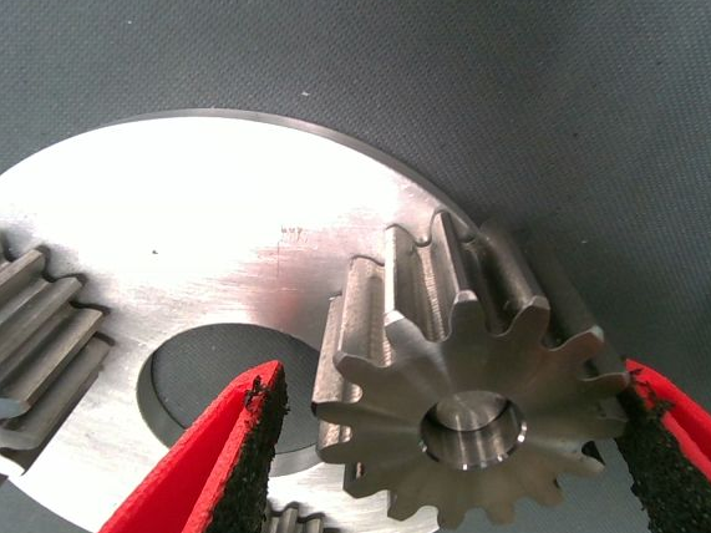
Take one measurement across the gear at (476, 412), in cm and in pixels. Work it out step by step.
True size: about 5.4 cm
Edge pixels: (348, 283), (560, 498)
Apparent size = sqrt((560 - 348)^2 + (498 - 283)^2) = 302 px
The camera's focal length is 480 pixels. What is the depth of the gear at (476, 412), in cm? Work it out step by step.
Depth = focal length * true size / apparent size = 480 * 5.4 / 302 = 8.6 cm
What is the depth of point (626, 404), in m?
0.082
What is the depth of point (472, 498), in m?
0.085
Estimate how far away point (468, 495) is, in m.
0.084
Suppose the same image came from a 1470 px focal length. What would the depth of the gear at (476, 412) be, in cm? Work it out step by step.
Depth = focal length * true size / apparent size = 1470 * 5.4 / 302 = 26.3 cm
